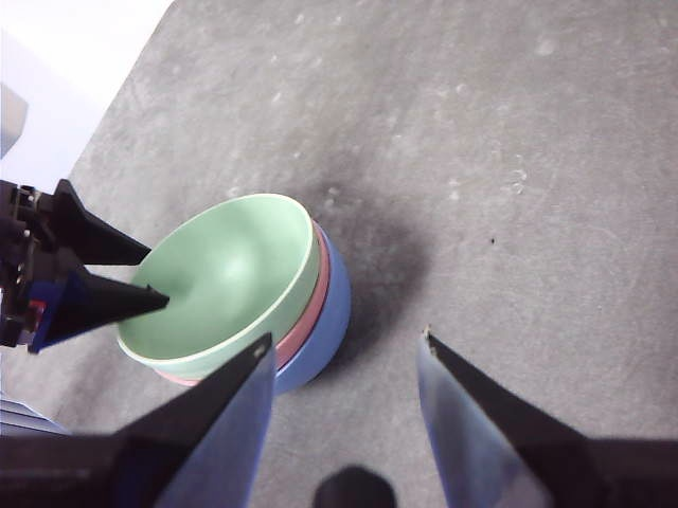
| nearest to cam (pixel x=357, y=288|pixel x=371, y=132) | pixel x=357, y=288 |
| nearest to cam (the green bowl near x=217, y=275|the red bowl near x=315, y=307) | red bowl |
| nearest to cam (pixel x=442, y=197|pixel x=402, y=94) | pixel x=442, y=197 |
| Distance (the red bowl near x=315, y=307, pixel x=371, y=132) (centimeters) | 24.0 |
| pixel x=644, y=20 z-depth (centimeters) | 37.0 |
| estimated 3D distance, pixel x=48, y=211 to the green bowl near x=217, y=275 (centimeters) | 12.7 |
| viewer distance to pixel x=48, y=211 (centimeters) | 33.7 |
